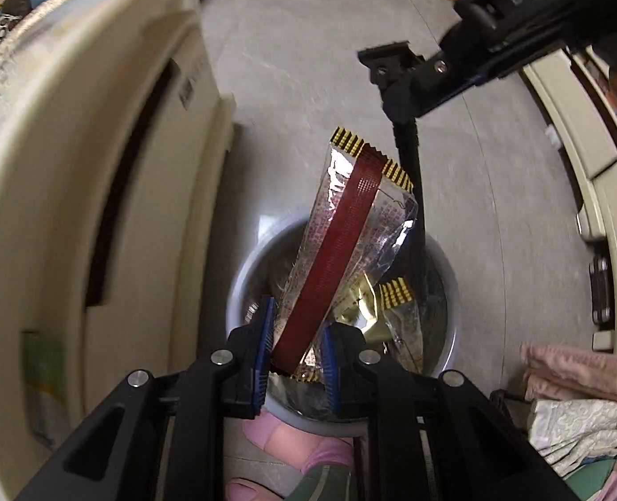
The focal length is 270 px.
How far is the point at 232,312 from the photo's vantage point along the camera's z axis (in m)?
0.254

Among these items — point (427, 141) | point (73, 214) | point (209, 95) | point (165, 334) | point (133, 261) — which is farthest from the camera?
point (427, 141)

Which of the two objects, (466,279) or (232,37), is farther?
(232,37)

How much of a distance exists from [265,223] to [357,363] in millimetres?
486

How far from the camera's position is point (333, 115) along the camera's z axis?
0.625m

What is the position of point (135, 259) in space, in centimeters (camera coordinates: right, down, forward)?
(-19.6, 1.1, 26.7)

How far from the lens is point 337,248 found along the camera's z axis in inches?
4.05

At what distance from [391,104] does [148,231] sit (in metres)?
0.295

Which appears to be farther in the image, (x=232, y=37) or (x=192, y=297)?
(x=232, y=37)

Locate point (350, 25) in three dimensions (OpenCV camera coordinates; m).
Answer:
(0.170, -0.849, 0.766)

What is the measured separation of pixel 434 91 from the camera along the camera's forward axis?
4.08 inches

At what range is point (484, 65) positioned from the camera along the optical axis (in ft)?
0.243

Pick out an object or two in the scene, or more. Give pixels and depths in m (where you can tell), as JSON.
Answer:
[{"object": "rod", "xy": [413, 178]}, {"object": "cream low table", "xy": [72, 187], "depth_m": 0.159}, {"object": "clear snack wrapper", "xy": [348, 232]}, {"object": "white-rimmed trash bin", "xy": [234, 294], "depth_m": 0.258}, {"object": "cream cabinet", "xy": [597, 152]}]

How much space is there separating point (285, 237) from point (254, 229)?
261 mm

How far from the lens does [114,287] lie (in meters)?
0.227

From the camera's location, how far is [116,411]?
5.0 centimetres

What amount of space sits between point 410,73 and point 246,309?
0.241 metres

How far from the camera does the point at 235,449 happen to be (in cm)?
42.2
